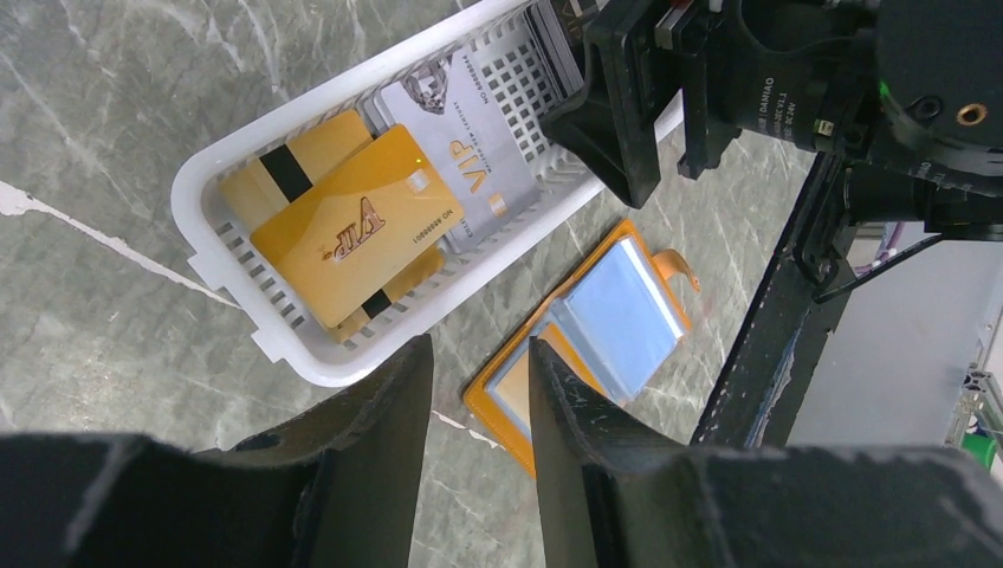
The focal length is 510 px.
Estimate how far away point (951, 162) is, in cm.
13.4
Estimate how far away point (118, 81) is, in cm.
19.7
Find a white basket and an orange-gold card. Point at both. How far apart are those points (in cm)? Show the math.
White basket: pixel (485, 26), depth ≈ 24.2 cm
Orange-gold card: pixel (349, 233), depth ≈ 22.8 cm
Offset in the image plane ≈ 11.7 cm
Depth offset = 24.2 - 22.8 = 1.4 cm
Straight-line distance = √(offset in the image plane² + depth offset²) = √(11.7² + 1.4²) = 11.8 cm
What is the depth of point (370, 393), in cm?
9.8
